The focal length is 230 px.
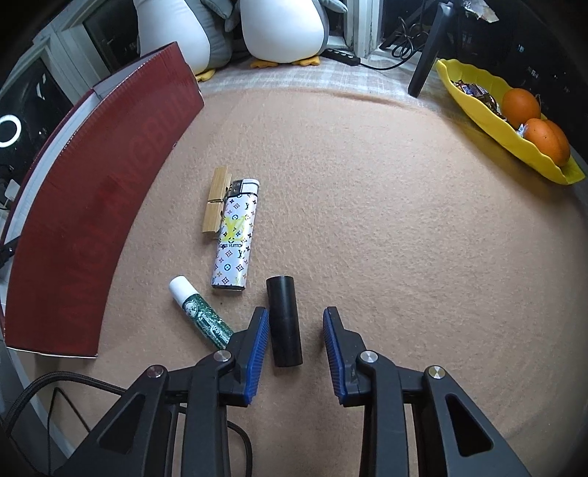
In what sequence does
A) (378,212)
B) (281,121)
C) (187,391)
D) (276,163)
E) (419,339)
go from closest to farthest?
(187,391) < (419,339) < (378,212) < (276,163) < (281,121)

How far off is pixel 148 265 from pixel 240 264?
0.283 feet

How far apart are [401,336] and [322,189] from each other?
0.382 ft

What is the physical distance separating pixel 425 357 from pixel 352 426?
0.063 m

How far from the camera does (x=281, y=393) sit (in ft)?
0.389

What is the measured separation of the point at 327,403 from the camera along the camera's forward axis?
0.374 ft

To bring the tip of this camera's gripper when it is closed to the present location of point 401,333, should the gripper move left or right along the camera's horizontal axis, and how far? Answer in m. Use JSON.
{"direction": "right", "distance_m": 0.065}

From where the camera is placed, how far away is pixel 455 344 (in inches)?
4.56

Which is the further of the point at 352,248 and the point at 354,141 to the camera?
the point at 354,141

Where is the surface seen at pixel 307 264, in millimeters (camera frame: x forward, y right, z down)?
(144, 8, 6)

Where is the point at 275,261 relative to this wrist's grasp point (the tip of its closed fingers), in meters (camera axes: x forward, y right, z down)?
(0.018, -0.014, -0.032)

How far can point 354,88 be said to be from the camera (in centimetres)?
21.3

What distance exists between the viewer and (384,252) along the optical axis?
0.142 meters

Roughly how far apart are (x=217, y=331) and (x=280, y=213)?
0.090 metres

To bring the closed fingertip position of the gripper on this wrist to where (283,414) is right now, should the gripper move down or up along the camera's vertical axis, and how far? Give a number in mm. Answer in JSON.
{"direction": "down", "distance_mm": 61}

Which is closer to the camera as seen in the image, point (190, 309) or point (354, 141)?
point (190, 309)

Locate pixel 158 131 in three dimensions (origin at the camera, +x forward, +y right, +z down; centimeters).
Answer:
(17.1, -13.5, -12.2)

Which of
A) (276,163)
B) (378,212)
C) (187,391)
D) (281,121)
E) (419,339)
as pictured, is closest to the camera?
(187,391)

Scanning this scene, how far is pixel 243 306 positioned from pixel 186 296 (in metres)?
0.038

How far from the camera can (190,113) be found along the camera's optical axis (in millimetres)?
207

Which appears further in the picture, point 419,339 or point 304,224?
point 304,224

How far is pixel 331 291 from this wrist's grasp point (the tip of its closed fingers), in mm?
26

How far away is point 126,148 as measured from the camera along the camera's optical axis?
14.0 centimetres

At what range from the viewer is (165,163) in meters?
0.194

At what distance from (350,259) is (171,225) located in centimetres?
14.1

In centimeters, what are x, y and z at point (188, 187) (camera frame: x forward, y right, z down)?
(17.8, -9.4, -5.9)

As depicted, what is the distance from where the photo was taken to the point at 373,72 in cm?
22.9
